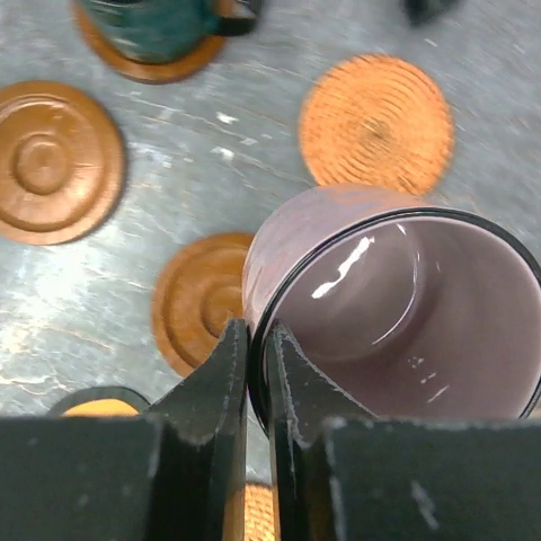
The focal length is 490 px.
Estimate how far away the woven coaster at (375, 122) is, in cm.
34.6
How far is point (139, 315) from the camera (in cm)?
34.0
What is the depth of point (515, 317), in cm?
14.5
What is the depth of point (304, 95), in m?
0.339
